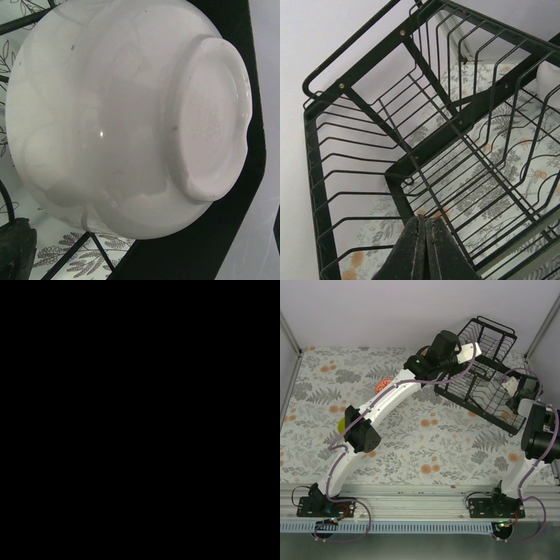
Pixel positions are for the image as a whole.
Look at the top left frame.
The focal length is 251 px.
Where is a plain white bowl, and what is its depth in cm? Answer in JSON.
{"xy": [127, 116], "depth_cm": 7.0}
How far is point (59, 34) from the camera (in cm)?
7.7
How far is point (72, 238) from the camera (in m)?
0.141
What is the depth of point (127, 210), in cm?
7.9
